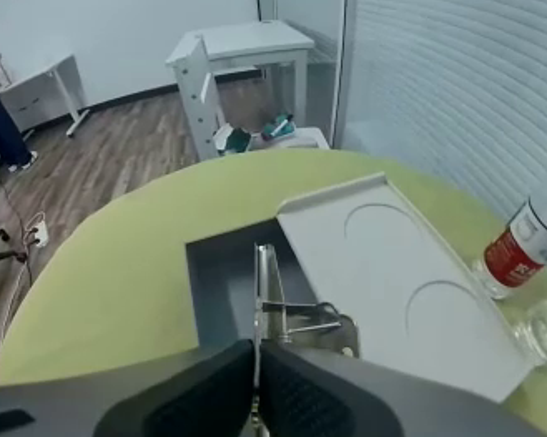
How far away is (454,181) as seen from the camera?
0.530 meters

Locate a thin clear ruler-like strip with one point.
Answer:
(261,289)

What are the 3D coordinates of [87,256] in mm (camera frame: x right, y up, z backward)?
(-286, -60, -325)

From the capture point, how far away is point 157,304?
0.920 ft

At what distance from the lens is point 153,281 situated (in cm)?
30.1

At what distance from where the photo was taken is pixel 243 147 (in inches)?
37.44

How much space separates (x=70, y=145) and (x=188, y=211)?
276.1cm

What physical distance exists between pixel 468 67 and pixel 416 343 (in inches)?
21.05

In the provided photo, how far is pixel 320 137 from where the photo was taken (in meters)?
1.016

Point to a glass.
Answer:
[539,328]

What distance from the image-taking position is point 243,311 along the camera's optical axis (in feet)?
0.872

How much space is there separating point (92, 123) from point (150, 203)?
2968mm

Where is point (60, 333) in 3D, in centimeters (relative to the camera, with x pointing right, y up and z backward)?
(-27.5, -15.2, -24.5)

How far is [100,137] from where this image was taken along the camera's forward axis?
2.148m

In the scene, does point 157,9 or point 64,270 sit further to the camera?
point 157,9

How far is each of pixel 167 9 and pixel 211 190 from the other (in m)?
2.868

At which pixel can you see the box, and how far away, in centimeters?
[220,268], 29.8 centimeters

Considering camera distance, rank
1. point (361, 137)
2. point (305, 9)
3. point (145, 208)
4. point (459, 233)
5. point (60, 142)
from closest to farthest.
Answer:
point (459, 233) → point (145, 208) → point (361, 137) → point (305, 9) → point (60, 142)

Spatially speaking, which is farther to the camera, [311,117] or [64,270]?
[311,117]

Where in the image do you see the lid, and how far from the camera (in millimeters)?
[399, 286], 209 millimeters

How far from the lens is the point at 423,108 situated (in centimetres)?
57.3
